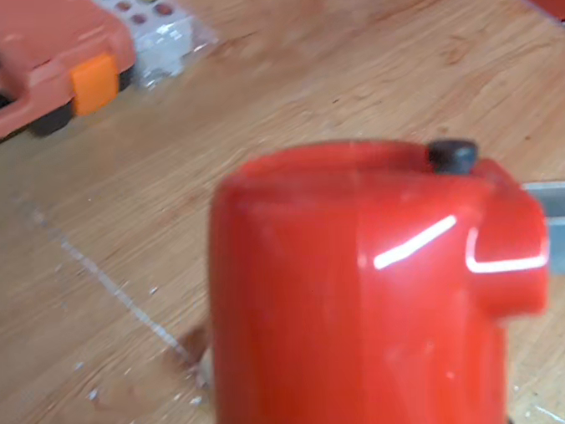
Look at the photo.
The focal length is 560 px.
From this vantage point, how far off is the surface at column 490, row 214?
6.1 centimeters
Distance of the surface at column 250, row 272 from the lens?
6.3 centimeters
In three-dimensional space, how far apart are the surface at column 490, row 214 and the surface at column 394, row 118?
44.6 centimeters
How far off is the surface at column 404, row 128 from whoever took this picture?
48.6 centimeters
